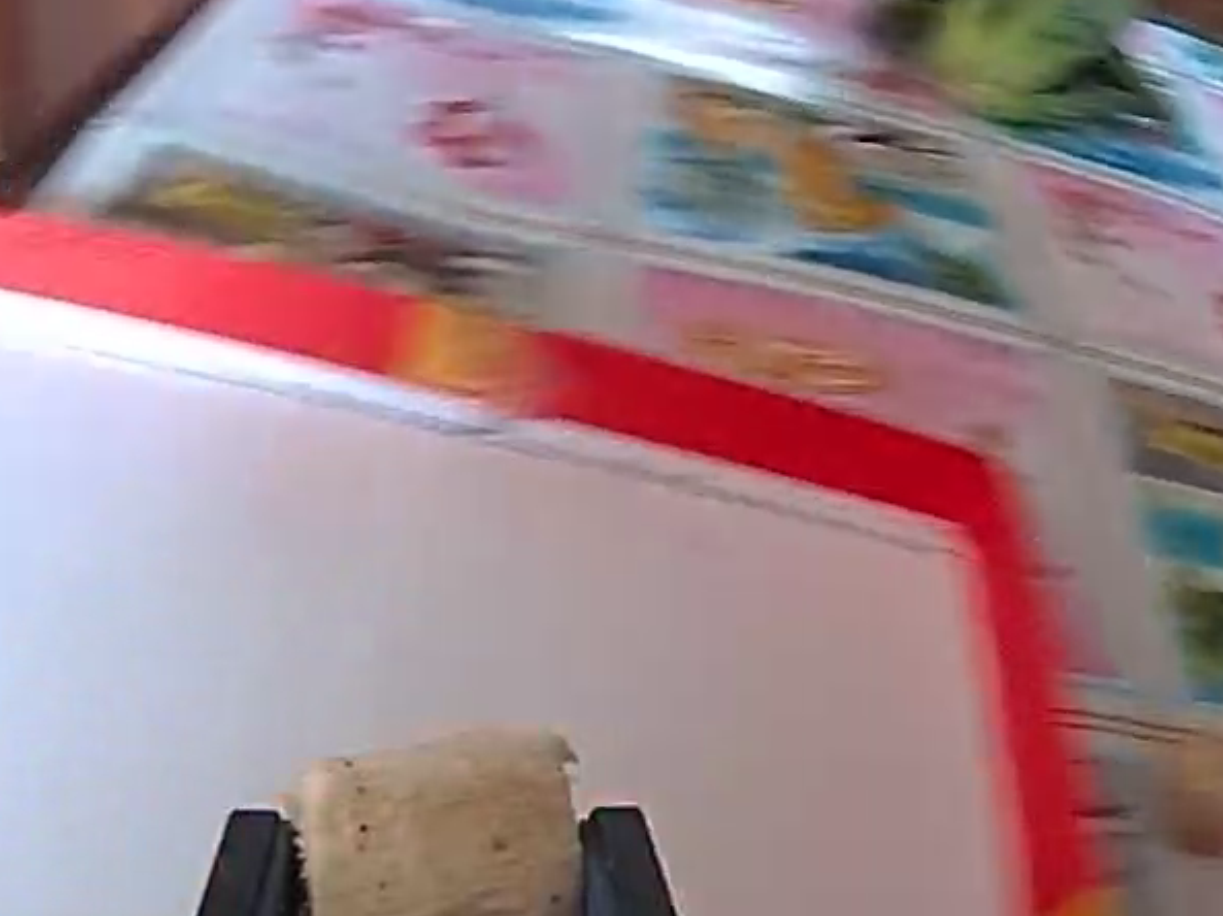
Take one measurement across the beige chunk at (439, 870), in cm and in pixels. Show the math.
Physical size ≈ 2.4 cm
Edge pixels: (305, 879), (579, 861)
Size in the image = √((579 - 305)² + (879 - 861)²) = 275 px
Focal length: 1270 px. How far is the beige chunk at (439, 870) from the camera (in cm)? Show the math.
Distance = focal length × physical size / size in the image = 1270 × 2.4 / 275 = 11.1 cm
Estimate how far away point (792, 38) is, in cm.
48.2
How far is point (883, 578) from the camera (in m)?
0.255
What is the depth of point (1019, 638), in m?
0.227
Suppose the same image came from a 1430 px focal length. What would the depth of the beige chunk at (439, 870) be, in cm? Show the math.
Distance = focal length × physical size / size in the image = 1430 × 2.4 / 275 = 12.5 cm
